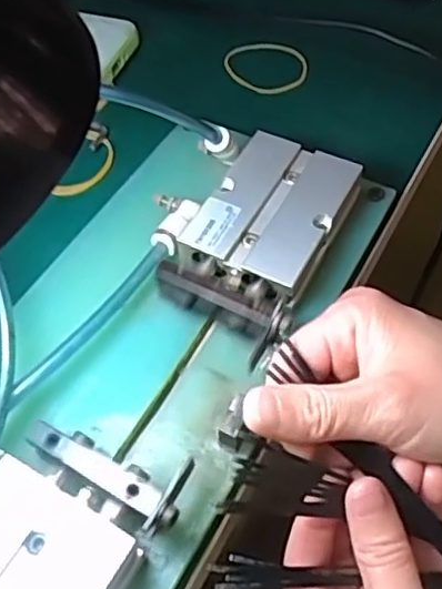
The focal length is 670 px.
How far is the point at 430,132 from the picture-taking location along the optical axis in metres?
0.345

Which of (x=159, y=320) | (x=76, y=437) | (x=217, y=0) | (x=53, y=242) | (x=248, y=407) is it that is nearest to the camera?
(x=248, y=407)

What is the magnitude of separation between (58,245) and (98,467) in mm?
118

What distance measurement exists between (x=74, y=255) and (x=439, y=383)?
16.7 centimetres

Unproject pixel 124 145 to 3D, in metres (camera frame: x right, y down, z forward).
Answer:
(-0.051, -0.079, 0.352)

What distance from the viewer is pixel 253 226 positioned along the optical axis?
0.284 metres

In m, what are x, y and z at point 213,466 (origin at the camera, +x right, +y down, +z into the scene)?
(-0.002, 0.061, 0.250)

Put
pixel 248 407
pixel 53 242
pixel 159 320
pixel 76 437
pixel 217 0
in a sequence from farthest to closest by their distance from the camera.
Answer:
1. pixel 217 0
2. pixel 53 242
3. pixel 159 320
4. pixel 76 437
5. pixel 248 407

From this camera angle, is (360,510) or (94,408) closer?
(360,510)

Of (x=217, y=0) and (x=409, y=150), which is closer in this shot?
(x=409, y=150)

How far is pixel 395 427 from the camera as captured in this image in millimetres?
224

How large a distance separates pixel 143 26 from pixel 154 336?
241 mm

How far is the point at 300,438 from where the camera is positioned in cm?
22.6

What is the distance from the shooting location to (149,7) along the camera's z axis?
43.0 cm

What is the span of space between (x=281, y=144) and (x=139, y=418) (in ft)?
0.450

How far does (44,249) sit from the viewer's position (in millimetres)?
318

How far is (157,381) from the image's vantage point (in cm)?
27.3

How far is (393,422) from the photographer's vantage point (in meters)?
0.223

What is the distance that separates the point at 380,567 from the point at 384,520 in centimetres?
1.4

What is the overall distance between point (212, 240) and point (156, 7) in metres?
0.231

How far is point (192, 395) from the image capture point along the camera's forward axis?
26.6cm

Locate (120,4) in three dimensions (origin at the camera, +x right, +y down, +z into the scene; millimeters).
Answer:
(-67, -193, 428)

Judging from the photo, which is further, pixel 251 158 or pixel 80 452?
pixel 251 158
